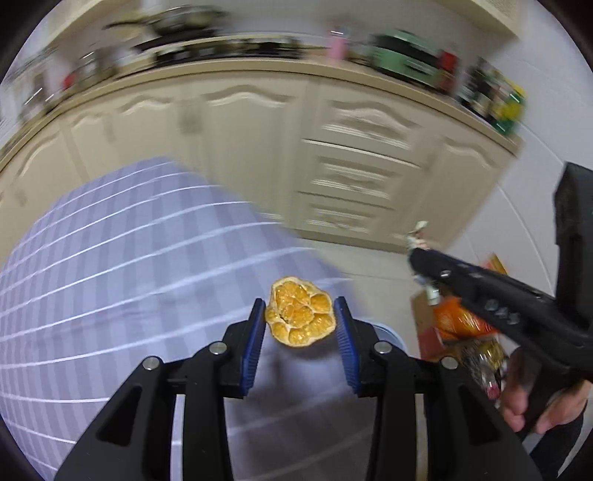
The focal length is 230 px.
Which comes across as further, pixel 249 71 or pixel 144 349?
pixel 249 71

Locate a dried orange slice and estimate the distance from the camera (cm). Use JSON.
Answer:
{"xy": [301, 315], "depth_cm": 11.6}

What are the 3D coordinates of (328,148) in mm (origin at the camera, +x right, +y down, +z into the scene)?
(98, -324, 698)

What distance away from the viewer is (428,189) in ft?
2.510

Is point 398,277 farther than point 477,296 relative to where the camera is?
Yes

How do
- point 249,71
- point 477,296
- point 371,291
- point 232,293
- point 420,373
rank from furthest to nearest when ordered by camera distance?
point 371,291 → point 249,71 → point 232,293 → point 477,296 → point 420,373

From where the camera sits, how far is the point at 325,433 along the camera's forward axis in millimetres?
109

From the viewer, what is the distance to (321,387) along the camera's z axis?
128mm

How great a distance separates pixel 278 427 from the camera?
109 millimetres

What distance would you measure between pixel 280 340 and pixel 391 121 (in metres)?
0.710

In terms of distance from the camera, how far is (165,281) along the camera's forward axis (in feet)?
0.524

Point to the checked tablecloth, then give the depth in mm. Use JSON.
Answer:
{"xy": [111, 259], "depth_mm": 162}

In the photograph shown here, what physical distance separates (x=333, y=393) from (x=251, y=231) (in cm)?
14.7

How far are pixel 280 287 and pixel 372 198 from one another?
809mm

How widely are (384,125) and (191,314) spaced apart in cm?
71.4

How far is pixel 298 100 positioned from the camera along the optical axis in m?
0.571

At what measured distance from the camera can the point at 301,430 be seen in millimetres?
109

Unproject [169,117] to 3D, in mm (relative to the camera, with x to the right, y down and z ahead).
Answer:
(-455, -458, 610)

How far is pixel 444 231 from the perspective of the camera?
36.83 inches
